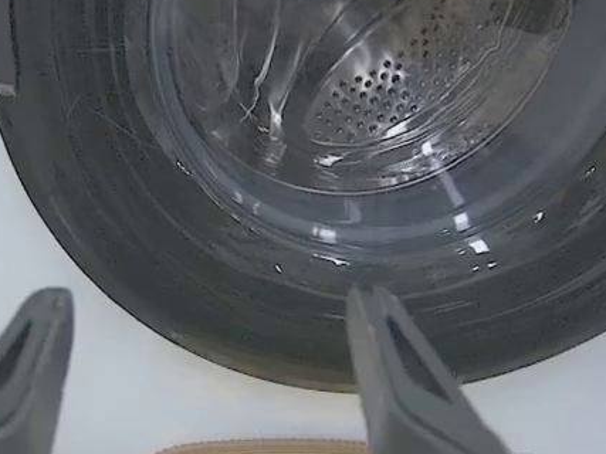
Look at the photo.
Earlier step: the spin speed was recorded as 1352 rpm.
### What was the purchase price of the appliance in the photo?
The photo cannot show that.

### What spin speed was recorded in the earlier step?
The recorded spin speed was 1352 rpm.

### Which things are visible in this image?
A front-loading washing machine with a round glass door and a perforated metal drum, two grey gripper fingers, and part of a tan object at the bottom edge are visible.

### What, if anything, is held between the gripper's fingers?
Nothing appears to be held between the gripper's fingers, which are apart.

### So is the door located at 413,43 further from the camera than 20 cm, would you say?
yep

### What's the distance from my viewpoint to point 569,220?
~49.9 cm

